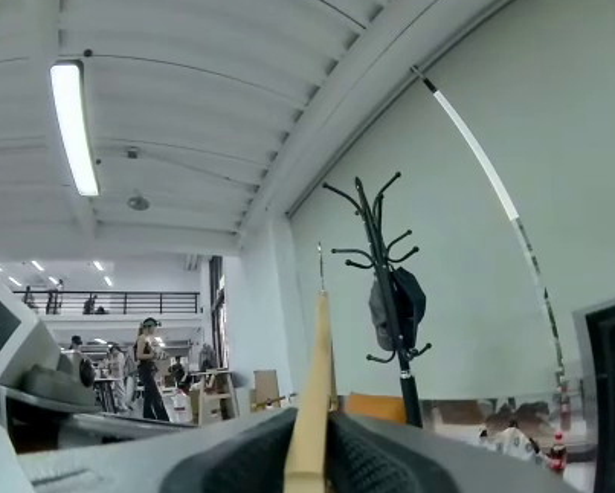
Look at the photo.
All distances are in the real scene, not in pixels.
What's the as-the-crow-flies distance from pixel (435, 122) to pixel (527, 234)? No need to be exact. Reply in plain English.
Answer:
0.8 metres or so.
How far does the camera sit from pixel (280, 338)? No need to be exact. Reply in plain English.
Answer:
About 1.9 metres from the camera.
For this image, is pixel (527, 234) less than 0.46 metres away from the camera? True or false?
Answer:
false
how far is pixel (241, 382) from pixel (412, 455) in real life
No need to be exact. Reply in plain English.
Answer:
Approximately 3.5 metres.
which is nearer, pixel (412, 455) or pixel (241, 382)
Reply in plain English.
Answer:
The nearer one is pixel (412, 455).
